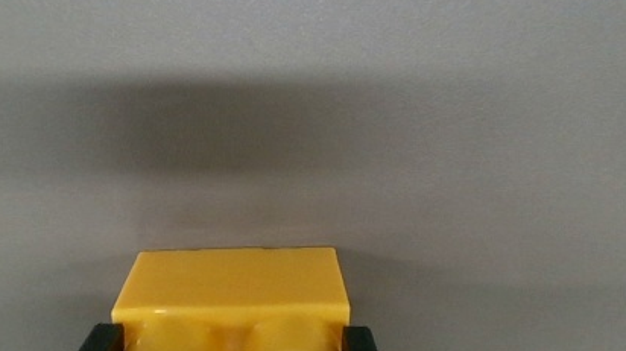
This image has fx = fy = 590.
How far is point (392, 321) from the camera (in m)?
0.192
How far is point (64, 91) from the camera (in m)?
0.172
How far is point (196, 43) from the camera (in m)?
0.169
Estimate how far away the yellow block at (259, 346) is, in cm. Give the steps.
Real size: about 5.3 cm
Edges: (126, 346), (339, 346)
Size in pixels = 339 - 126 = 213 px
Depth = focal length * real size / size in pixels = 590 * 5.3 / 213 = 14.7 cm
